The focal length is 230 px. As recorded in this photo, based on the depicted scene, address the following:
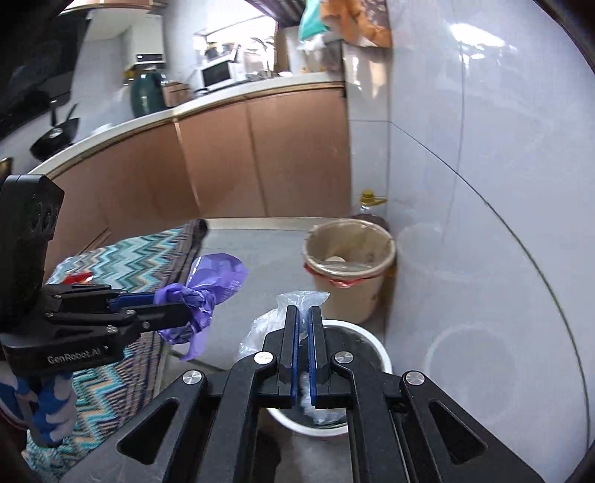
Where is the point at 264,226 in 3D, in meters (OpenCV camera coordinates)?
(-0.220, -0.152, 1.292)

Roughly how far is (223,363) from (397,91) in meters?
0.979

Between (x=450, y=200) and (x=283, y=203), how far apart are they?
1.003 meters

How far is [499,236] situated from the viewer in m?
0.132

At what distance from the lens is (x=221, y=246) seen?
122.4cm

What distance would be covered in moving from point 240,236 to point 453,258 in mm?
1192

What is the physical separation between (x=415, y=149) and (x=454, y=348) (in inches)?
14.48

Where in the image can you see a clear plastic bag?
[260,327]

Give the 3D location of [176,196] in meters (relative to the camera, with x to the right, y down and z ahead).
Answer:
(-0.695, -0.310, 1.099)

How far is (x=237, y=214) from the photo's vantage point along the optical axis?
128.4 centimetres

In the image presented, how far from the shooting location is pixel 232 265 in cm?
19.4

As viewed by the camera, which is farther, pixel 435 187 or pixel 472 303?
pixel 435 187

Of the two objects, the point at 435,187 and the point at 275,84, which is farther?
the point at 275,84

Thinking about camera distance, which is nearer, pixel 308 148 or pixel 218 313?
pixel 218 313

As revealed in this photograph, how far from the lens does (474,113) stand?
141 millimetres

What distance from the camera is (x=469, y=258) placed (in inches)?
7.35

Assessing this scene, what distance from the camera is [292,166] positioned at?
1.038 meters

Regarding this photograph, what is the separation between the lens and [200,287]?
0.174m
